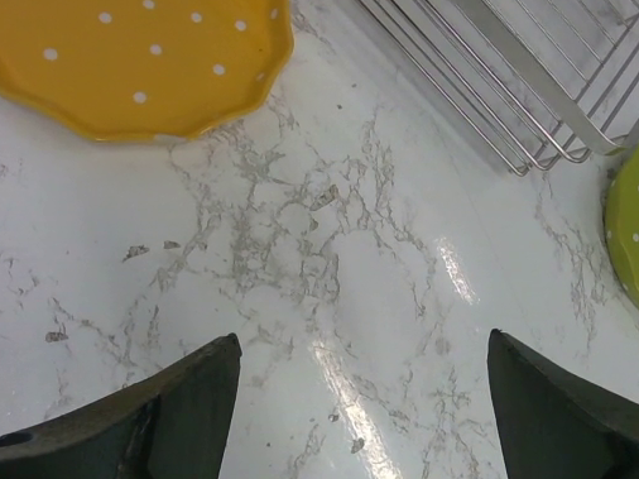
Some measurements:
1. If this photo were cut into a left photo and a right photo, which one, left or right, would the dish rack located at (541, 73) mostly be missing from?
left
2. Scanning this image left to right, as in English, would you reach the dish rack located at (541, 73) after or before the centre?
after
